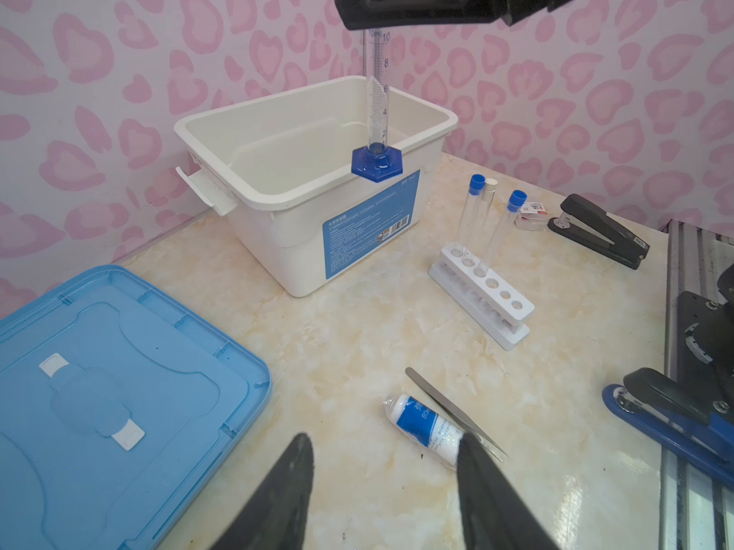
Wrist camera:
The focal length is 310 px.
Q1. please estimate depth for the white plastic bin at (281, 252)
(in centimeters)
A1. 36.8

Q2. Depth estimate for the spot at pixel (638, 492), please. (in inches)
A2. 11.4

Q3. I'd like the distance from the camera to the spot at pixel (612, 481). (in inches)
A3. 11.7

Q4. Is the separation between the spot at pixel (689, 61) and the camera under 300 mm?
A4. No.

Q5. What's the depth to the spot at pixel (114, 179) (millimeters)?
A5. 466

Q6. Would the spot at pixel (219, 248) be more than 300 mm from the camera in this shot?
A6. Yes.

